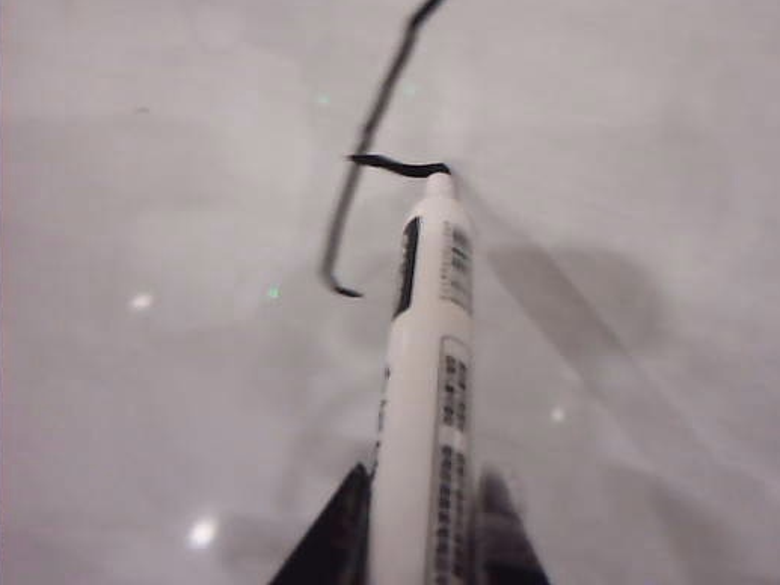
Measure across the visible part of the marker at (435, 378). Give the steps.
Physical span ≈ 1.3 cm
Endpoints: (387, 377), (470, 379)
Span in pixels = √((470 − 387)² + (379 − 377)²) = 83 px
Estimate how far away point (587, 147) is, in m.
0.155
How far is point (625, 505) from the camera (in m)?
0.186
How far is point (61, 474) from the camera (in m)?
0.238
